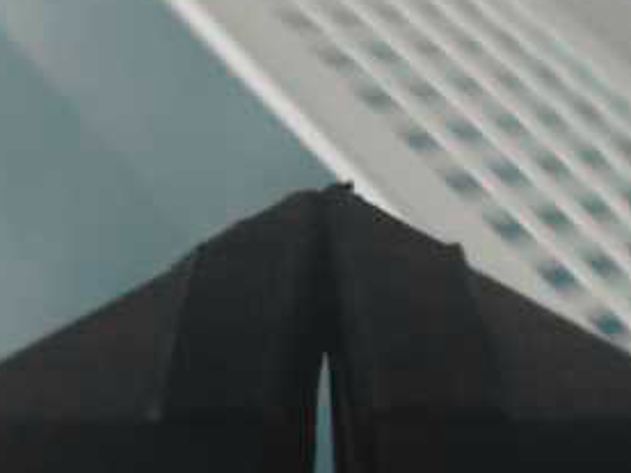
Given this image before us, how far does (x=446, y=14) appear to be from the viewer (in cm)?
39.2

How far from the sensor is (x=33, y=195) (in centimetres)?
58.9

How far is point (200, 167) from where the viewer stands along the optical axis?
1.706 ft

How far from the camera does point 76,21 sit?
0.56m

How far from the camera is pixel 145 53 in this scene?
0.54 meters

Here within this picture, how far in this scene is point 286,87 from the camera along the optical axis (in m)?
0.33

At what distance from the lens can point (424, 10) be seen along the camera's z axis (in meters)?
0.39

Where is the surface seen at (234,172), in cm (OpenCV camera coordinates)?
(-2.8, -2.2, 50.8)

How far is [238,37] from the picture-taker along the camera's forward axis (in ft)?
1.12

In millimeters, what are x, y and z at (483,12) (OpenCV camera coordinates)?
(45, -61, 402)

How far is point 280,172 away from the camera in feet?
1.61
